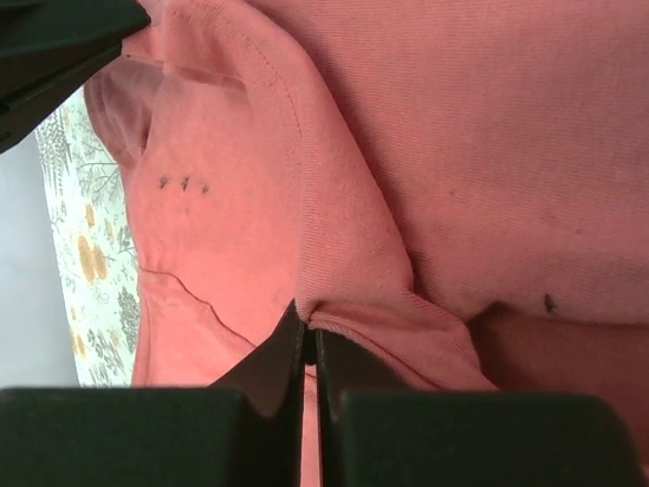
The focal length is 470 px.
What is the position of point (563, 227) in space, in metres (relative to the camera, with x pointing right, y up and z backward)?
(0.049, 0.003, -0.096)

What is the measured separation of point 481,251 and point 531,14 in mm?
50

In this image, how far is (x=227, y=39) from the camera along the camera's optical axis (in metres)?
0.146

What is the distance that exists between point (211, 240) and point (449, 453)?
17.8 cm

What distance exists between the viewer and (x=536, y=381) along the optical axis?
0.357ft

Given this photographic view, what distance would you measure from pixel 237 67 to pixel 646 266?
0.409ft

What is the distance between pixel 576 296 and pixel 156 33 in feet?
0.562

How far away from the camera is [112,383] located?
42.3 cm

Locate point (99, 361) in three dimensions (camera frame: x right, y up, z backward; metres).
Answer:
(-0.218, -0.114, -0.443)

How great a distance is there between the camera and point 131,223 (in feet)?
0.804

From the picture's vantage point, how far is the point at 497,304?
0.363 feet

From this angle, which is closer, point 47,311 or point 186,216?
point 186,216

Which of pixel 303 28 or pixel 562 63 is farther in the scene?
pixel 303 28

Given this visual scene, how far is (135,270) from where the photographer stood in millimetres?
313

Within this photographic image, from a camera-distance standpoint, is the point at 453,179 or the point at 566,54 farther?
the point at 453,179

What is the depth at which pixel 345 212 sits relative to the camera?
0.120 metres

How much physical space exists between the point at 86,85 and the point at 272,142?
150 millimetres

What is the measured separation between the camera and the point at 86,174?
1.161 ft

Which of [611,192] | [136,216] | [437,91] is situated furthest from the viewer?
[136,216]

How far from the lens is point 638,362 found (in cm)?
9.2

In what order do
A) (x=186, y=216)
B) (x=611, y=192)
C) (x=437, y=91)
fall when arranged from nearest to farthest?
(x=611, y=192)
(x=437, y=91)
(x=186, y=216)

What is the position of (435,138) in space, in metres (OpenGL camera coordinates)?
(0.027, 0.026, -0.114)
